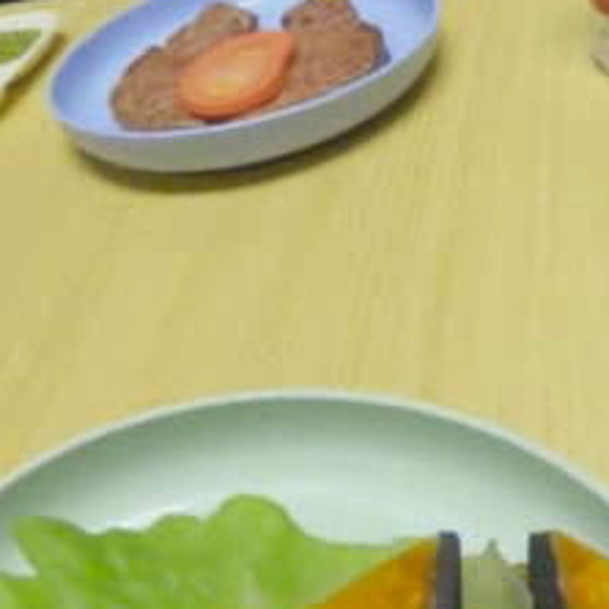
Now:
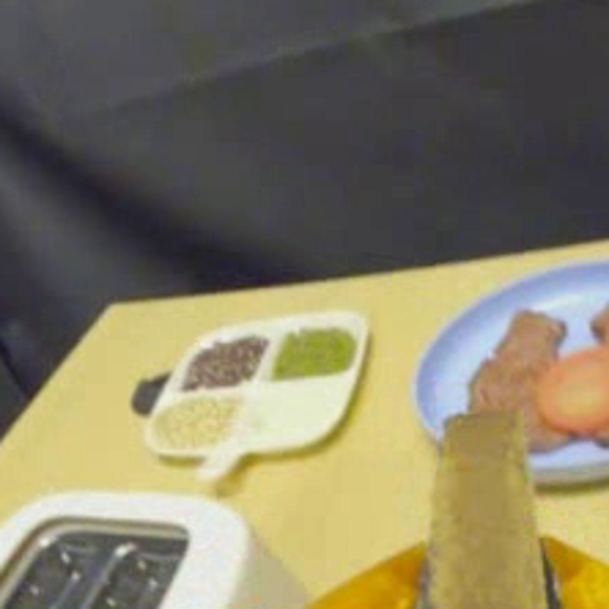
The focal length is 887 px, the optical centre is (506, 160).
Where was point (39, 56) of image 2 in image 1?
out of view
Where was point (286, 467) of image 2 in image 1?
out of view
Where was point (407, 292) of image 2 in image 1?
out of view
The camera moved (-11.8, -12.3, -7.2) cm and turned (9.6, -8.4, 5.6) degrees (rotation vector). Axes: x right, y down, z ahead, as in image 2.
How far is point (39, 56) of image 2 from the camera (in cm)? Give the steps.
In image 1: out of view, so can't triangulate
Depth by eye ≈ 78.8 cm
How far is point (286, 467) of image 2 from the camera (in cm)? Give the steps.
In image 1: out of view, so can't triangulate
Depth by eye ≈ 53.6 cm
